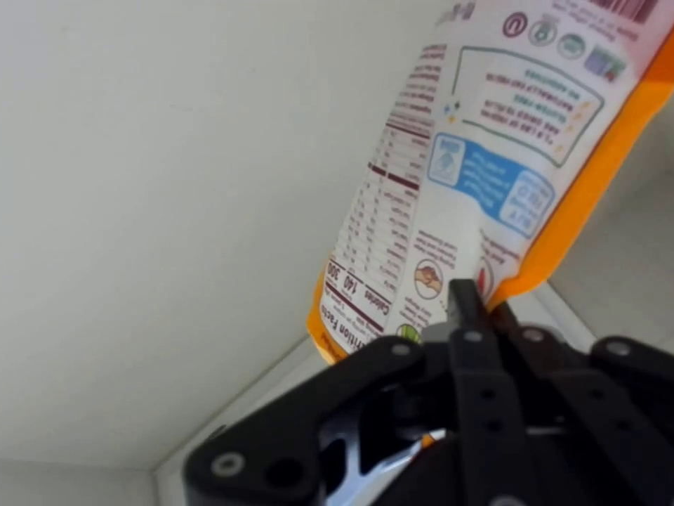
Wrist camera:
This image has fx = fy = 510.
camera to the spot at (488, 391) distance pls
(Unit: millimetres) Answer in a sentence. The range from the camera to the spot at (488, 391) is 95 mm.
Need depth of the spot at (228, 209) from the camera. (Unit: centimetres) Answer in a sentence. The spot at (228, 209) lies at roughly 67.5 cm from the camera.
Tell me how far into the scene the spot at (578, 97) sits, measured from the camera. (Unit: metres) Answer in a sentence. From the viewpoint of this photo, the spot at (578, 97) is 0.137 m away.
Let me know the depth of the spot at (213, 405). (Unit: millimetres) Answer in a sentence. Measured from the camera, the spot at (213, 405) is 1041 mm away.
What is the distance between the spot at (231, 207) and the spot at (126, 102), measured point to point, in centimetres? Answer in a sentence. The direct distance between the spot at (231, 207) and the spot at (126, 102) works out to 18.8 cm.
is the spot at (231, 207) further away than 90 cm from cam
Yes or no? No
